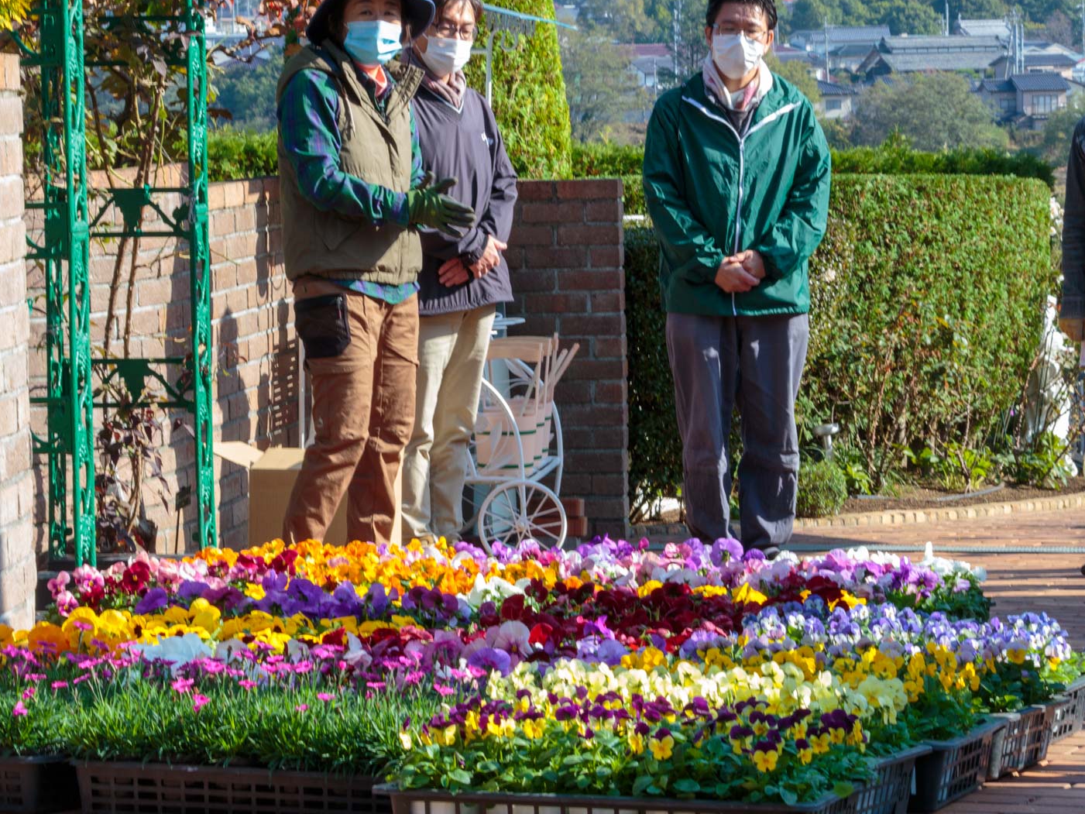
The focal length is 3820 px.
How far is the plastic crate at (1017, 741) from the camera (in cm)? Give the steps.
Edges: (1051, 707), (990, 778)
Real size ≈ 21.6 cm
Apparent size = √((1051 − 990)² + (778 − 707)²) = 94 px
Depth = focal length × real size ÷ apparent size = 3820 × 21.6 ÷ 94 = 877.8 cm
